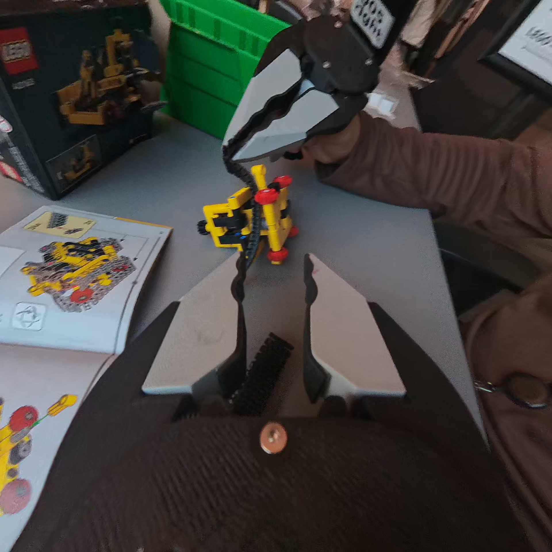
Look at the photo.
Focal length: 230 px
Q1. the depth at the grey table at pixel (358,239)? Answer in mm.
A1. Roughly 275 mm.

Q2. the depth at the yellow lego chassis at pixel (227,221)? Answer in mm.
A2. Roughly 186 mm.

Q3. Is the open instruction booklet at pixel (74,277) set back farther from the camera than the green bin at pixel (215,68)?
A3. Nope.

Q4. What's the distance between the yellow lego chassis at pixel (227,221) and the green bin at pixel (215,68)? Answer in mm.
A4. Roughly 196 mm.

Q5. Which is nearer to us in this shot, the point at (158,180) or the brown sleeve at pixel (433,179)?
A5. The point at (158,180).

